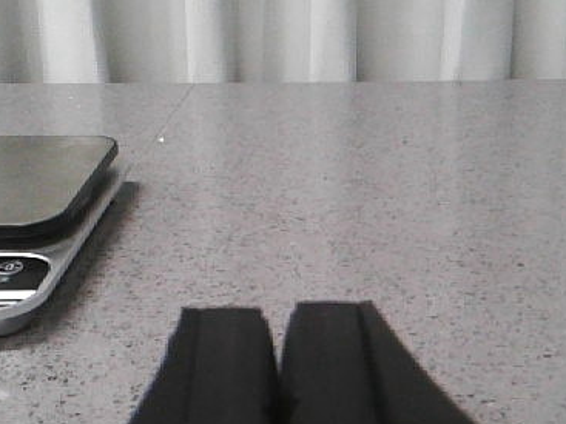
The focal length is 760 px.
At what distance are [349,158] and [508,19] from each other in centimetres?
31.2

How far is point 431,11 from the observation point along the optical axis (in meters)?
0.77

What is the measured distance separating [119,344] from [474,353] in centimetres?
14.9

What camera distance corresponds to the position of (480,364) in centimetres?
31.5

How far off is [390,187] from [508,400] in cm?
22.2

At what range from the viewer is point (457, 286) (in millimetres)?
375

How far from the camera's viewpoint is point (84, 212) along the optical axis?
407mm

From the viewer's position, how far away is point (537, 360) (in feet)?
1.04

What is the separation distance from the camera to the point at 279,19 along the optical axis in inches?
30.54

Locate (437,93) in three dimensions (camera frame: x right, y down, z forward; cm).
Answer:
(14.8, -11.4, 72.9)

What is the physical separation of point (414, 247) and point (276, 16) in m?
0.43

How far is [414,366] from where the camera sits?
0.09 meters

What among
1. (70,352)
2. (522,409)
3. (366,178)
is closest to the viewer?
(522,409)

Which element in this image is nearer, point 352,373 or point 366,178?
point 352,373

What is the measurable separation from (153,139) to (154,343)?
0.991ft

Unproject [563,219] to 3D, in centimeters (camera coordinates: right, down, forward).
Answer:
(16.2, 0.4, 44.7)

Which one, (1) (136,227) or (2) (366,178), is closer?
(1) (136,227)

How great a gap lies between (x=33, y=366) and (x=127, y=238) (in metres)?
0.12

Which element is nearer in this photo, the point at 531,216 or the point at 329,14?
the point at 531,216

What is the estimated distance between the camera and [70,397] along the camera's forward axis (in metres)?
0.30

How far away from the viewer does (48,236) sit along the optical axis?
0.38 m

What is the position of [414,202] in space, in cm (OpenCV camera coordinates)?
(8.1, -0.6, 47.3)

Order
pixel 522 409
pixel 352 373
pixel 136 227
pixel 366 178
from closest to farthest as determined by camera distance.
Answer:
pixel 352 373 < pixel 522 409 < pixel 136 227 < pixel 366 178
